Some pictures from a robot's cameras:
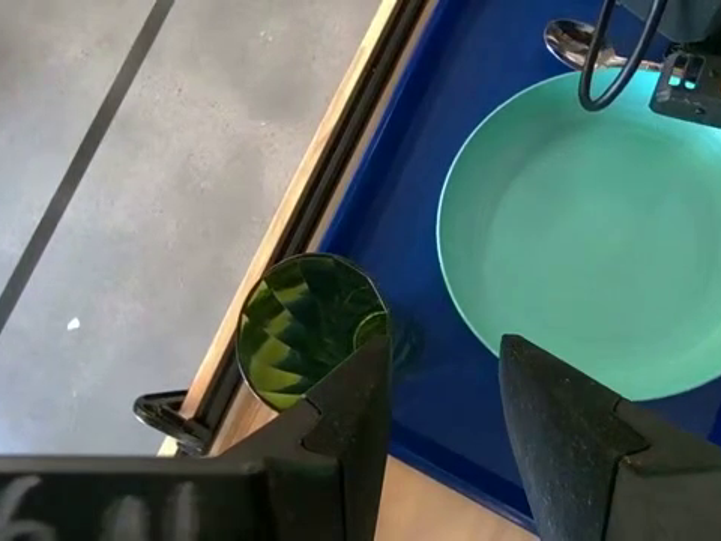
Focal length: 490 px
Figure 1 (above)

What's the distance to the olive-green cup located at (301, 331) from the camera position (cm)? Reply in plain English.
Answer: From where the picture was taken, the olive-green cup located at (301, 331) is about 32.9 cm away.
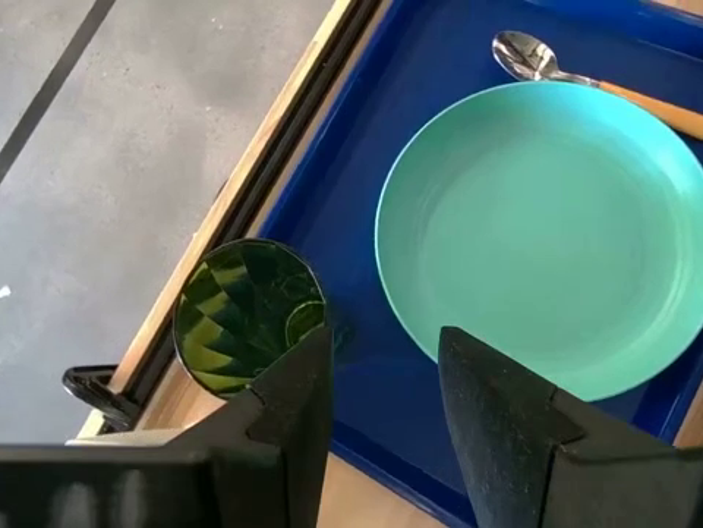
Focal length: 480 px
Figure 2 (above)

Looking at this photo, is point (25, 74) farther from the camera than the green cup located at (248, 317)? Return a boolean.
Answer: True
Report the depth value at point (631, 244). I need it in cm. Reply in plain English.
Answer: Point (631, 244) has a depth from the camera of 38.3 cm.
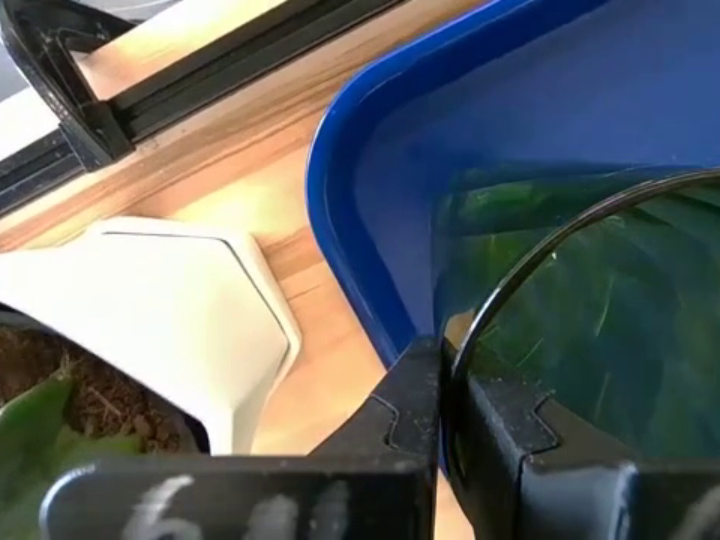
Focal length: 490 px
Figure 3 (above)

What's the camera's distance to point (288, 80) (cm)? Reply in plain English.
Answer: From the lens, point (288, 80) is about 24.4 cm away.
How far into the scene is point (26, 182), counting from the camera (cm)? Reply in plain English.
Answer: Relative to the camera, point (26, 182) sits at a depth of 25.8 cm.
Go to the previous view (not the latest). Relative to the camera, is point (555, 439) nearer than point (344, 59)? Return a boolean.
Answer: True
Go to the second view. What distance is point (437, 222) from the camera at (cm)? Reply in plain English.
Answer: Point (437, 222) sits 41.4 cm from the camera.
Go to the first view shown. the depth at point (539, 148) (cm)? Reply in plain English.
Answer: Point (539, 148) lies at roughly 40.0 cm from the camera.
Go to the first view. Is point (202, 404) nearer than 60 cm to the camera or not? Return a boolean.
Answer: True
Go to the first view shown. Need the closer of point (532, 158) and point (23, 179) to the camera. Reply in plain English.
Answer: Measured from the camera, the closer of point (532, 158) and point (23, 179) is point (532, 158).
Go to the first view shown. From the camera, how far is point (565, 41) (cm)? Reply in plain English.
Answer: In camera coordinates, point (565, 41) has a depth of 40.0 cm.
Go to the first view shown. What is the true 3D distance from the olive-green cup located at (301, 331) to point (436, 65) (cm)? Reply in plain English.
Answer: The distance from the olive-green cup located at (301, 331) to point (436, 65) is 28.8 cm.
